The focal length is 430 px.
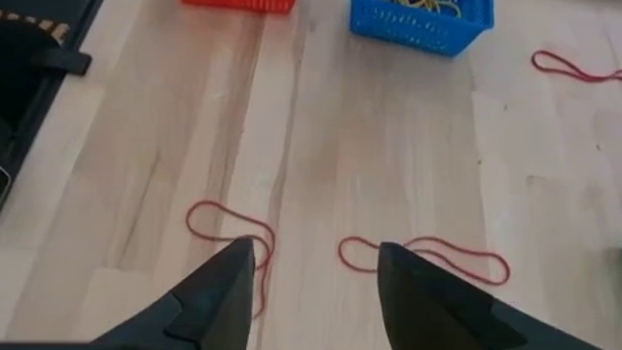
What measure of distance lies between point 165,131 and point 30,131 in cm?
12.2

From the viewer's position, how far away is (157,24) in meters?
0.457

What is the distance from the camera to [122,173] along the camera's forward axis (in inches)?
14.44

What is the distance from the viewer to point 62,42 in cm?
42.2

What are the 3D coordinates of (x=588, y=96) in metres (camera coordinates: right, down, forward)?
(0.311, -0.088, 0.501)

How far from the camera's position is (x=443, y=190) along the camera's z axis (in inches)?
16.14

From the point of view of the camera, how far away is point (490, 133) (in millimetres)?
453

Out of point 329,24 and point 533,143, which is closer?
point 533,143

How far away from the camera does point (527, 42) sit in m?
0.529

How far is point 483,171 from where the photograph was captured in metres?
0.428

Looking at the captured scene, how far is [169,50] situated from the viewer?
0.443 metres

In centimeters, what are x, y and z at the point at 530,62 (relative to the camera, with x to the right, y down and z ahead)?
(25.4, -13.0, 51.4)

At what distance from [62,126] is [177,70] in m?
0.124

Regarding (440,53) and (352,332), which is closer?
(352,332)

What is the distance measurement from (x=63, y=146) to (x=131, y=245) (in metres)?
0.119

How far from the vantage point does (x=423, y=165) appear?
420 mm

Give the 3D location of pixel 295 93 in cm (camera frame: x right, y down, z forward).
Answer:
(-1.7, -8.3, 43.9)

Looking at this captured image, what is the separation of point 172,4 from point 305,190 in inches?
10.70

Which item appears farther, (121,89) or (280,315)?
(121,89)

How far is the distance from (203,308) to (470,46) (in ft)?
1.699

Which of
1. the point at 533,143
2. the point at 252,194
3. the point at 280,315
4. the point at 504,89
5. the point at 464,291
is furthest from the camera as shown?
the point at 504,89

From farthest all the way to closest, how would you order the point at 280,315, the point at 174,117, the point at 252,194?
the point at 174,117, the point at 252,194, the point at 280,315

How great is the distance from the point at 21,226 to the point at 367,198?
0.296 m
